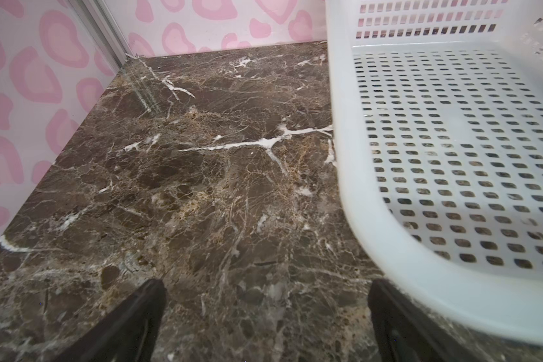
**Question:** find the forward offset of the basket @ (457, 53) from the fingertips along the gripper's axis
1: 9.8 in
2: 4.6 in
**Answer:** 1

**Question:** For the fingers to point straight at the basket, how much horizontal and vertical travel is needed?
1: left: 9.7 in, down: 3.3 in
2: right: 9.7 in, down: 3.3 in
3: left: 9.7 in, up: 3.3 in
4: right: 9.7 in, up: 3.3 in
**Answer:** 4

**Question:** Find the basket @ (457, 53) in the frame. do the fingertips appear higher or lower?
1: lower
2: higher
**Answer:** 1

